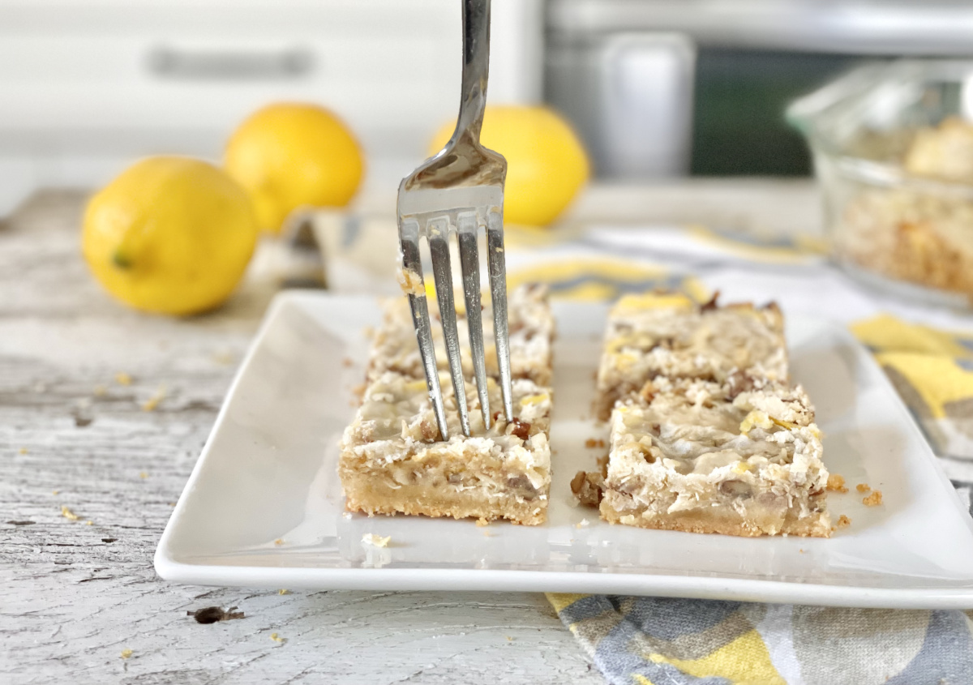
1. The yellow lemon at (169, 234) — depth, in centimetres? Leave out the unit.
52.3
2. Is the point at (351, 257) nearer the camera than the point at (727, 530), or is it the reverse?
point at (727, 530)
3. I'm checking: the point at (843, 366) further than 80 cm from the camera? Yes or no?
No.
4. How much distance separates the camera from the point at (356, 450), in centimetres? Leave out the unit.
39.5
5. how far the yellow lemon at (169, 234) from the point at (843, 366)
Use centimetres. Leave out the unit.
24.8
